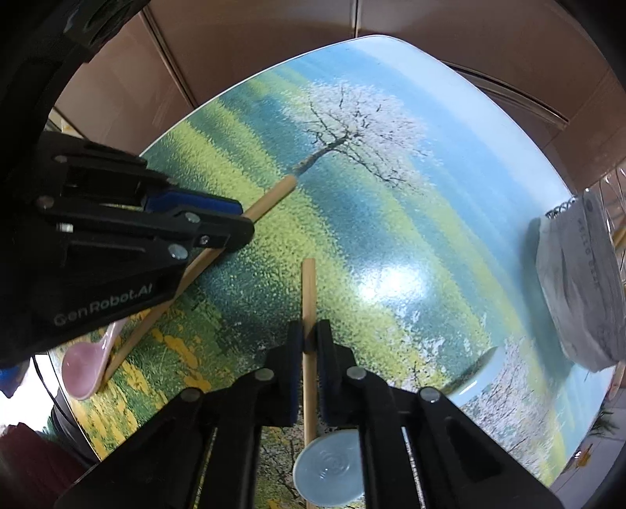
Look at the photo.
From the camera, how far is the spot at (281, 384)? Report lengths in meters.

0.078 meters

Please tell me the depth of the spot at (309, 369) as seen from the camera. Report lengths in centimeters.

11.3 centimeters

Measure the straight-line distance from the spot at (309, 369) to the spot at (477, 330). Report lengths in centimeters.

10.0 centimeters

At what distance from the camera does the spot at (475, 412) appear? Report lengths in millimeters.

100 millimeters

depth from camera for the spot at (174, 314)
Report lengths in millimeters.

121 millimeters

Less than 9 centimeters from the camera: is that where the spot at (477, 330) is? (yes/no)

no

